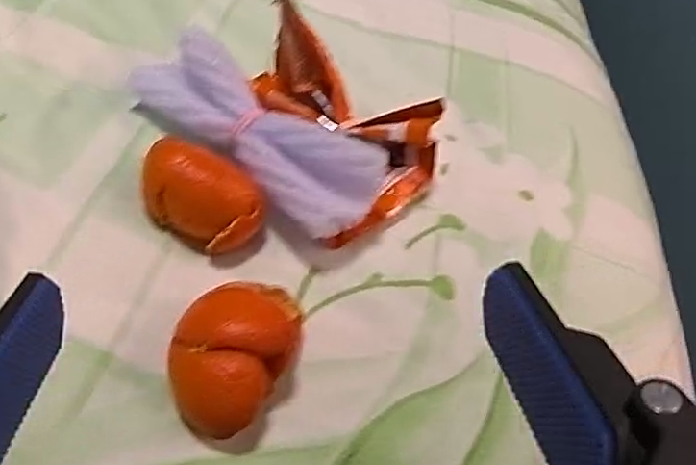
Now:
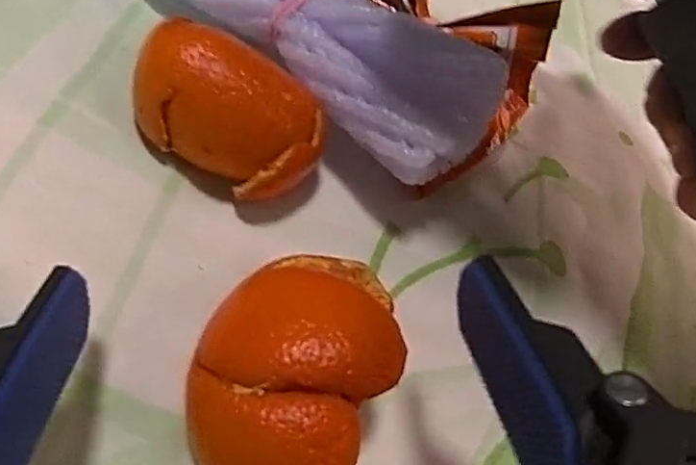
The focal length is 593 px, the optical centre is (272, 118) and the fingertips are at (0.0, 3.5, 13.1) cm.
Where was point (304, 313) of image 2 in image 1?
[230, 308]
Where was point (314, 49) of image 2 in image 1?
[258, 153]
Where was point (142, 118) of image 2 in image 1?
[148, 203]
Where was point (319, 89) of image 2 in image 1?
[261, 179]
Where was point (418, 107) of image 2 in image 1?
[328, 188]
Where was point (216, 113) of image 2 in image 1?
[191, 198]
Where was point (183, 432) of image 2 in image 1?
[167, 386]
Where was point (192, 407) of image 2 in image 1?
[171, 369]
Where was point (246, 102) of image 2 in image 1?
[209, 190]
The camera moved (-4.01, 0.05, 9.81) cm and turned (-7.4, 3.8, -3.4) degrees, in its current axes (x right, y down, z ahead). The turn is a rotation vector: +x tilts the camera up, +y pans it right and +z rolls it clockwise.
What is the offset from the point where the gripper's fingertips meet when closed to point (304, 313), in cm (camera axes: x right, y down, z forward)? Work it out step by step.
In image 1: (230, 308)
Lens distortion: small
With the camera's turn undone = (230, 308) rotated by (7.4, -3.8, 3.4) degrees = (183, 224)
Disparity in x = 183 − 304 = -121 px
Pixels from centre = 183 − 272 = -89 px
Depth = (focal length × move right − pixels from centre × move ahead) ÷ disparity = (593 × (-4.01) − (-89) × 9.81) ÷ (-121) = (-2377.93 − (-873.09)) ÷ (-121) = -1504.84 ÷ (-121) = 12.4 cm
Right of the camera ≈ 0.7 cm
Down from the camera ≈ 4.3 cm
From the fingertips = (right, down, depth) − fingertips = (0.7, 4.3, 12.4) − (0.0, 3.5, 13.1) = (0.7, 0.8, -0.7) cm
If I closed now, would that point be between the fingertips? yes
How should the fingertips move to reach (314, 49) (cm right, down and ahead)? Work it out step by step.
In image 1: (258, 153)
Lens distortion: small
With the camera's turn undone = (258, 153) rotated by (7.4, -3.8, 3.4) degrees = (219, 74)
Disparity in x = 219 − 314 = -95 px
Pixels from centre = 219 − 272 = -53 px
Depth = (focal length × move right − pixels from centre × move ahead) ÷ disparity = (593 × (-4.01) − (-53) × 9.81) ÷ (-95) = (-2377.93 − (-519.93)) ÷ (-95) = -1858 ÷ (-95) = 19.6 cm
Right of the camera = (x − centre x) × depth ÷ focal length = (314 − 272) × 19.6 ÷ 593 = 1.4 cm
Down from the camera = (y − centre y) × depth ÷ focal length = (49 − 118) × 19.6 ÷ 593 = -2.3 cm
From the fingertips = (right, down, depth) − fingertips = (1.4, -2.3, 19.6) − (0.0, 3.5, 13.1) = (1.4, -5.8, 6.5) cm
If I closed now, would that point be between the fingertips? no
